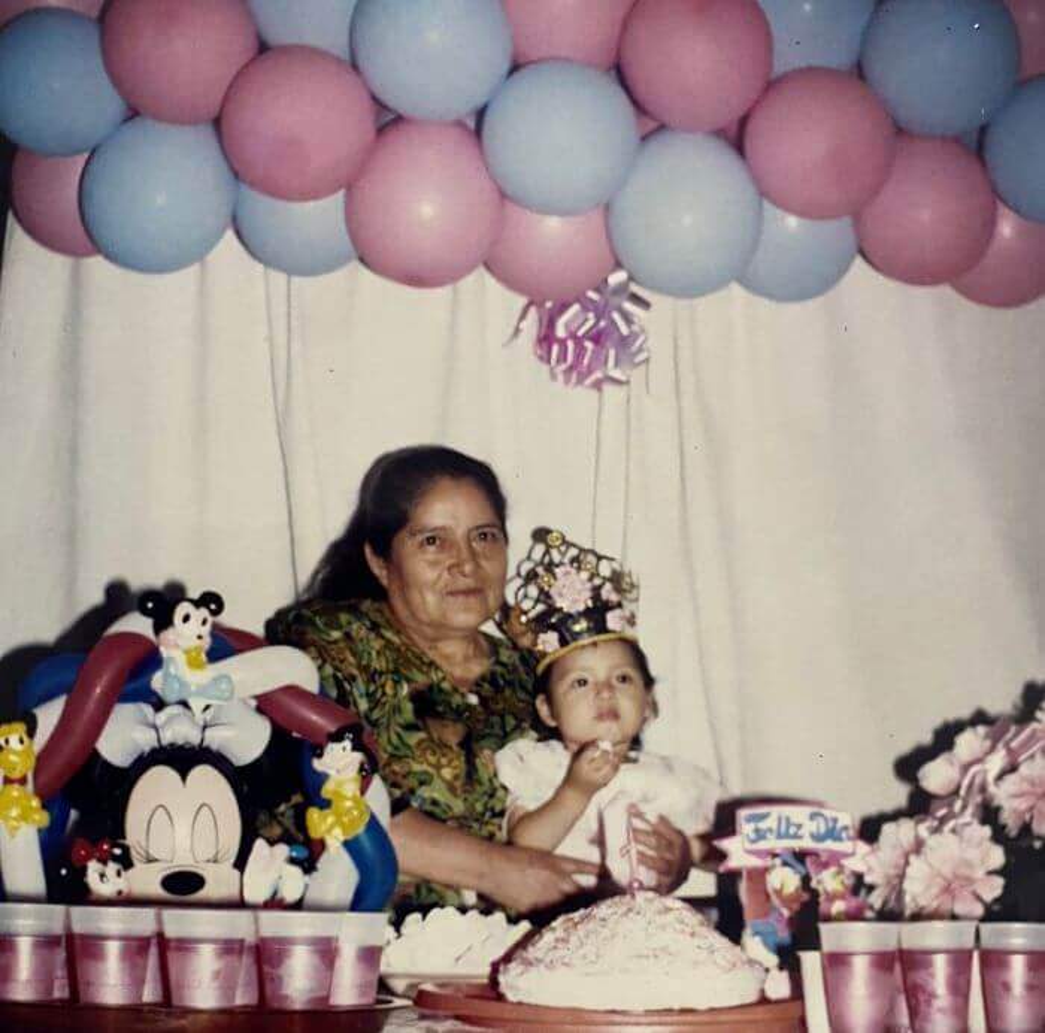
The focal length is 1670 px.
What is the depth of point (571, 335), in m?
3.016
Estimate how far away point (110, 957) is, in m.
2.051
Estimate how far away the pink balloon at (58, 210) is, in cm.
268.9
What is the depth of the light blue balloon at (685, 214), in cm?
252.0
